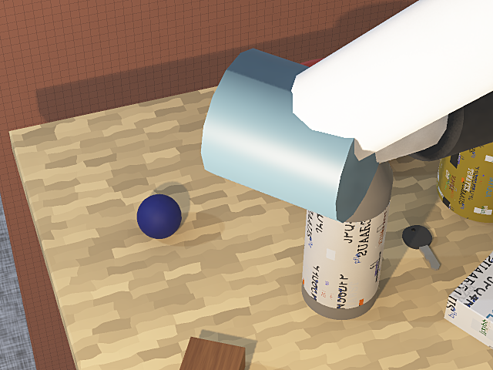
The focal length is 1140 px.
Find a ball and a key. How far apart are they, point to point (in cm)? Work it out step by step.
Ball: at (159, 216), depth ≈ 99.0 cm
Key: at (420, 243), depth ≈ 101.3 cm
Gap in the image plane ≈ 23.2 cm
Depth gap = 101.3 - 99.0 = 2.3 cm
Distance = √(gap in the image plane² + depth gap²) = √(23.2² + 2.3²) = 23.3 cm
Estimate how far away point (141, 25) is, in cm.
136.5
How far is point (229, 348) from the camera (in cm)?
90.2
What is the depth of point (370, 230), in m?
0.88
